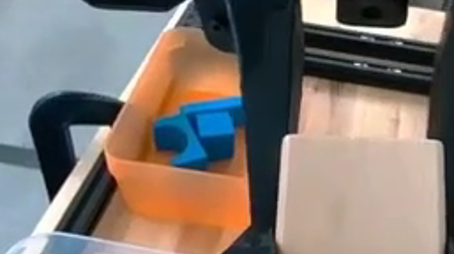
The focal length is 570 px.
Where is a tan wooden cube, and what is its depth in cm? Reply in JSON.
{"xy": [361, 205], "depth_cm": 10.0}
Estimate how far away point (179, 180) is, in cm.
42.0
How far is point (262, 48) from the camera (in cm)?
14.7
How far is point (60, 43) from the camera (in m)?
2.145
